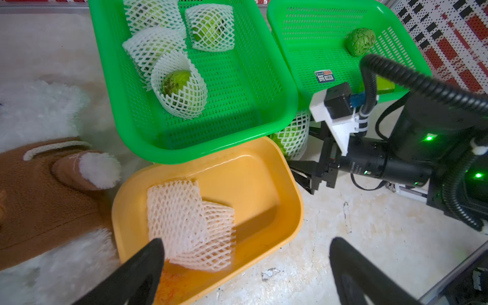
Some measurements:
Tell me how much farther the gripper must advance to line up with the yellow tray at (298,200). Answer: approximately 0.144 m
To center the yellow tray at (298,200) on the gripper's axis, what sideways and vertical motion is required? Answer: right by 0.081 m / down by 0.098 m
